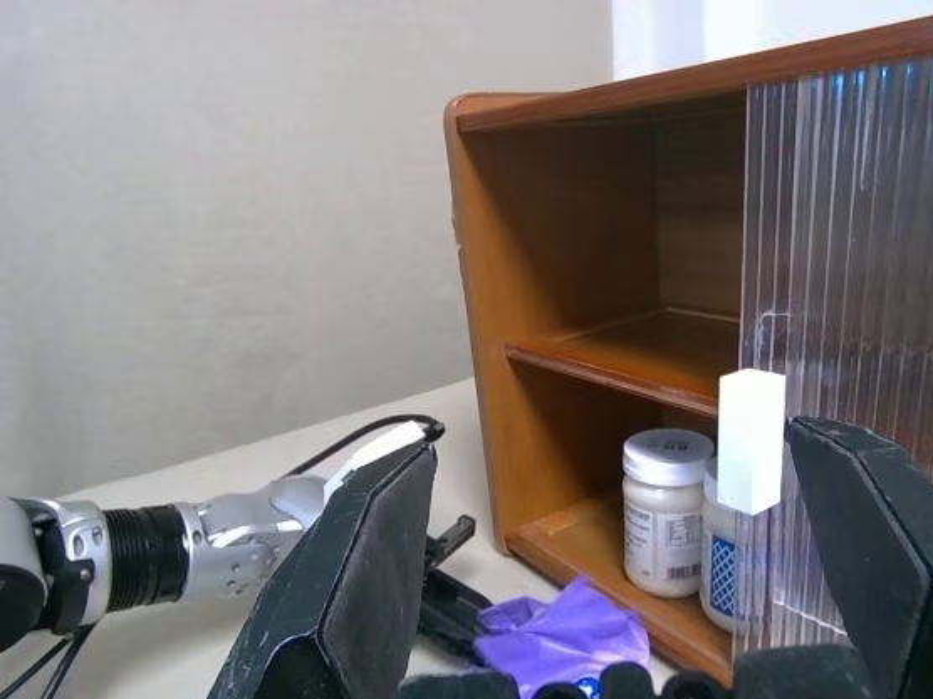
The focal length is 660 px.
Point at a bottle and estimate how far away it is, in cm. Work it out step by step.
Location: (665, 460)
Opposite edges: (652, 593), (670, 430)
Span in the image = sqrt((670 - 652)^2 + (593 - 430)^2) = 164 px
Actual span: about 9.3 cm
Distance = focal length * actual span / span in the image = 660 * 9.3 / 164 = 37.4 cm
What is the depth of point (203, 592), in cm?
33.7
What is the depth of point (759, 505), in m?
0.258
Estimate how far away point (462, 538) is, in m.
0.414
